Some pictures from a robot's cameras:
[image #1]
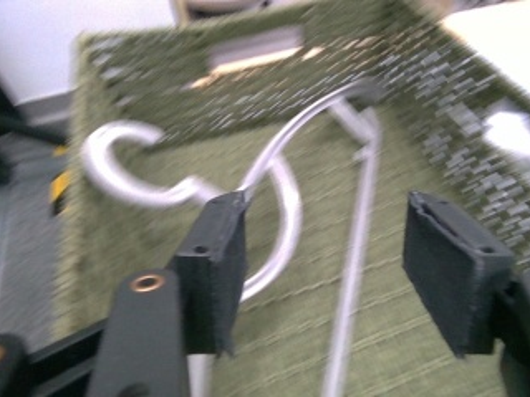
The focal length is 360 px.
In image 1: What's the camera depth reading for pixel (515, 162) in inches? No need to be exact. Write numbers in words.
Nine inches
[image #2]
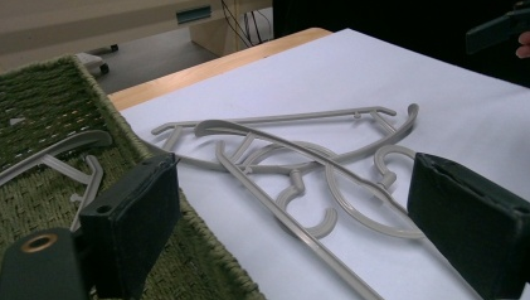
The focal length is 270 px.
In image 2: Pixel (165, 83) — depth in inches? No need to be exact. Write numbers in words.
Twenty inches
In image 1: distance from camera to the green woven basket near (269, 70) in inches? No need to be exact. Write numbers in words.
Thirteen inches
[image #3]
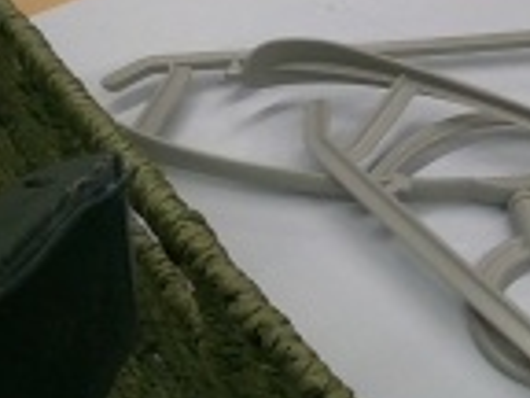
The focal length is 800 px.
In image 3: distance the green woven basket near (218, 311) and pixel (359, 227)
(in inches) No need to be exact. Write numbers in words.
Six inches
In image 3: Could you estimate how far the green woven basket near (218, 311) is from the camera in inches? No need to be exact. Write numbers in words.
Six inches
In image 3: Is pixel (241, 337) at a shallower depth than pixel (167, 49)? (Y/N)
Y
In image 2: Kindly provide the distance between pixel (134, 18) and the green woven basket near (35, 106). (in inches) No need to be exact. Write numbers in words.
Forty-nine inches
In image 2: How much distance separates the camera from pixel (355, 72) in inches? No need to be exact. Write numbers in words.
Twenty-one inches
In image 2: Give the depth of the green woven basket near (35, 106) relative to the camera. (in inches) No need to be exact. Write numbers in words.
Eleven inches
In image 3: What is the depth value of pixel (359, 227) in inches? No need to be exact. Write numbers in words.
Twelve inches
